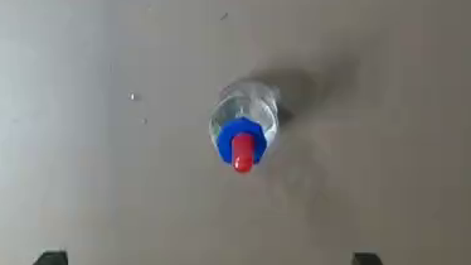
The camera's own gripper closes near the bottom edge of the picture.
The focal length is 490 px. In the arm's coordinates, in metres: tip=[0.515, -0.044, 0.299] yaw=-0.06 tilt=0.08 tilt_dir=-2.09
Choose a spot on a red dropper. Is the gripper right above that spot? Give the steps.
Red dropper: pixel (243, 145)
Where the gripper would land: (242, 97)
Offset right in the picture ≈ 0.002 m
Offset up in the picture ≈ -0.022 m
Picture right, in the arm's axes = (cos(yaw), sin(yaw)) = (cos(-0.06), sin(-0.06)) = (0.998, -0.060)
Picture up, in the arm's axes = (-sin(yaw), cos(yaw)) = (0.060, 0.998)
Move = offset right · picture right + offset up · picture up = 0.002 · (0.998, -0.060) + (-0.022) · (0.060, 0.998) = (0.001, -0.022) m
Target = tip + move = (0.515, -0.044) + (0.001, -0.022) = (0.516, -0.066) m
Distance to move = √(0.001² + (-0.022)²) = 0.022 m
Lined up (within 0.02 m)? 0.022 ≥ 0.02, so no
